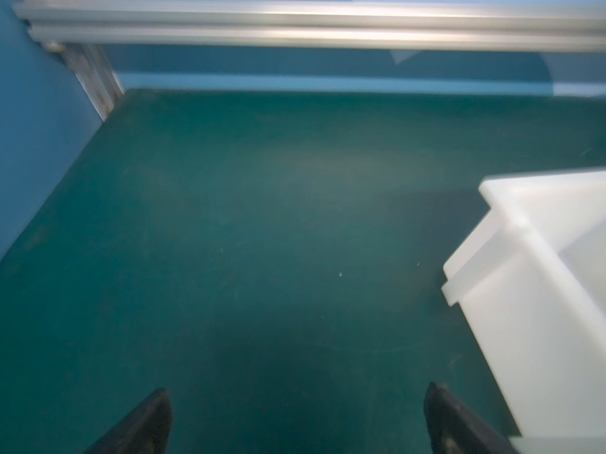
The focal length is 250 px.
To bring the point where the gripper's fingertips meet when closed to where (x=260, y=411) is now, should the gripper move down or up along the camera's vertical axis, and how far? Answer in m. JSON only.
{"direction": "down", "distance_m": 0.046}

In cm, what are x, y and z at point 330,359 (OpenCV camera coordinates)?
(1.8, 8.2, 16.3)

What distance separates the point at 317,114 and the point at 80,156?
0.897 feet

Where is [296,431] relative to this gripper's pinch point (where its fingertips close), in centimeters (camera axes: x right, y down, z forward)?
(-0.1, 5.4, 5.0)

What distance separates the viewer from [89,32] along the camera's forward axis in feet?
0.948

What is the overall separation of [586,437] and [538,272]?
0.064m

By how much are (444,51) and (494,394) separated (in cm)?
36.6

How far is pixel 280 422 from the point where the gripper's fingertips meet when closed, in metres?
0.073

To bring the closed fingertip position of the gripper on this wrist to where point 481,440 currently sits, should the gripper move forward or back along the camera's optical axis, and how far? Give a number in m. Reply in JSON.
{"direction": "back", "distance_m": 0.027}

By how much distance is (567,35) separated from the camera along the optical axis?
297 mm

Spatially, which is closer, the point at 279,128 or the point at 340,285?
the point at 340,285

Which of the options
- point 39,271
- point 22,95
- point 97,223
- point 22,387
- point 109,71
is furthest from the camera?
point 109,71

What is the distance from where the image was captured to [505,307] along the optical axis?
144 mm

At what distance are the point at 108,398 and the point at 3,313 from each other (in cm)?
10.9

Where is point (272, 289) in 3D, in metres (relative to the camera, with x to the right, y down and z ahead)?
(-0.024, 0.045, 0.190)

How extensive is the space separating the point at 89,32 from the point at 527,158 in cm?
49.8

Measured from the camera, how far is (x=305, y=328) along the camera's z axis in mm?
174

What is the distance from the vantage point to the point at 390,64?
0.358 m

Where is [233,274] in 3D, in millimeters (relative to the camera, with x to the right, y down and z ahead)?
(-55, 35, 197)

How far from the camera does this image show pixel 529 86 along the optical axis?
36.9 cm

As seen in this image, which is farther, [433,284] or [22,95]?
[22,95]

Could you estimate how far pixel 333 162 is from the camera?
0.905 ft

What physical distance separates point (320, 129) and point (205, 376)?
26.4 centimetres

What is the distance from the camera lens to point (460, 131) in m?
0.315

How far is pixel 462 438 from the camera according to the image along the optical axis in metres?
0.067

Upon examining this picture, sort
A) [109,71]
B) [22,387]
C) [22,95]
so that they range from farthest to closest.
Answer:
[109,71], [22,95], [22,387]

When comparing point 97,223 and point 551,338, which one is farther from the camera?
point 97,223
